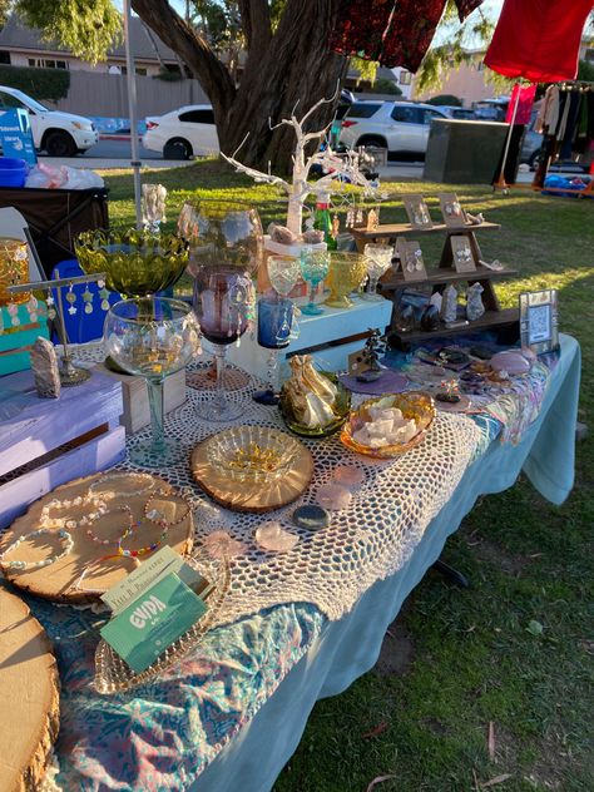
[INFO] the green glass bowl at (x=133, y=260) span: 0.22 metres
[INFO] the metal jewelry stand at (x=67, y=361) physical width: 0.20 metres
